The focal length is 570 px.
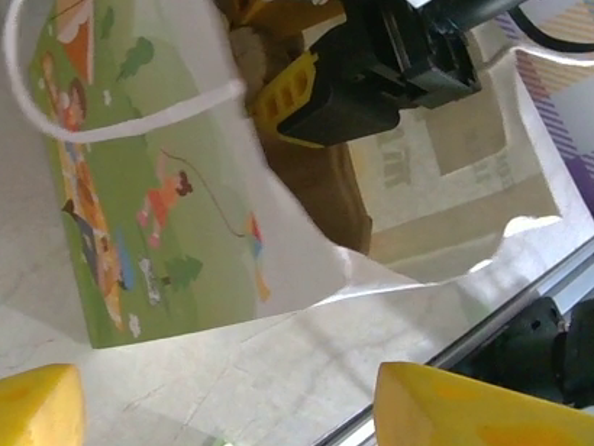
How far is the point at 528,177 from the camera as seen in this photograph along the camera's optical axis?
0.247 metres

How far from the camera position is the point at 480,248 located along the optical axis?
0.254m

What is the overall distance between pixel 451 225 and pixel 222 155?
0.131 meters

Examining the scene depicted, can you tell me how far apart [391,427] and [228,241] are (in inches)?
4.31

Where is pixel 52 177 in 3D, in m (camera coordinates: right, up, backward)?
(-0.170, 0.031, -0.379)

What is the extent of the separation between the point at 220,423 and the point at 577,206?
1.726 ft

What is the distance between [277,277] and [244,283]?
19 millimetres

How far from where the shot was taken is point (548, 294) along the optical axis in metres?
0.652

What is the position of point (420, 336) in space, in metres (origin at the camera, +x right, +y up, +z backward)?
(0.108, -0.100, -0.533)

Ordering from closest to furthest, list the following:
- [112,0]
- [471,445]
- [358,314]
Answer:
[471,445] → [112,0] → [358,314]

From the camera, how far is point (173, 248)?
0.226 m

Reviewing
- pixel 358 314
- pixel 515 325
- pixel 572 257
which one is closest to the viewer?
pixel 358 314

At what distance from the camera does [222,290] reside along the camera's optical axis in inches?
7.91

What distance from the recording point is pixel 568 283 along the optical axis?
67.7 centimetres

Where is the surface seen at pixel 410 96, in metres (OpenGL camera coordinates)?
(0.044, 0.050, -0.225)

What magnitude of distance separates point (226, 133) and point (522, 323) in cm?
50.0

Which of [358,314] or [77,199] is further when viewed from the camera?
[358,314]

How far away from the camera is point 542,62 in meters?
0.772

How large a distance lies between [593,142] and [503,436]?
784 mm

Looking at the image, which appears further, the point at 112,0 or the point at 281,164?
the point at 281,164

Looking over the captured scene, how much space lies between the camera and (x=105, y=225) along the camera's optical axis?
0.294 meters

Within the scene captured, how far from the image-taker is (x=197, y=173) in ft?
0.643

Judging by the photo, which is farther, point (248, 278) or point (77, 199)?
point (77, 199)
